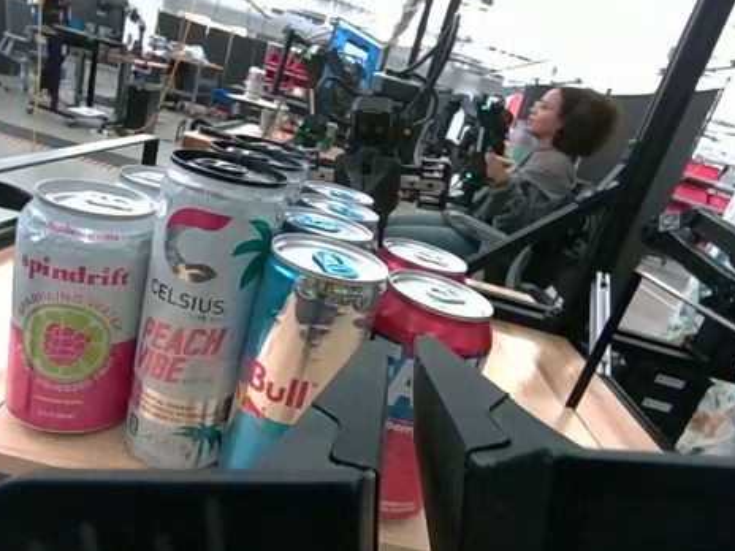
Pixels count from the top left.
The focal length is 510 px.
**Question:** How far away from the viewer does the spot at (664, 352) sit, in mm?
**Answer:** About 814 millimetres

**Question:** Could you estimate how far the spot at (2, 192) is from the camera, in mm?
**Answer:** About 218 millimetres

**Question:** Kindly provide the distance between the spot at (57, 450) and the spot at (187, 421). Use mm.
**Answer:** About 69 millimetres

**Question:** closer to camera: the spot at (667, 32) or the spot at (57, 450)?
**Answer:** The spot at (57, 450)

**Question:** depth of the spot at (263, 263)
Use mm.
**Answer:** About 234 millimetres

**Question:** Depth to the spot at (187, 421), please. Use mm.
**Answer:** About 249 millimetres

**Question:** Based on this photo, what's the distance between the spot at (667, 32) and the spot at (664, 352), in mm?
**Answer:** About 4629 millimetres

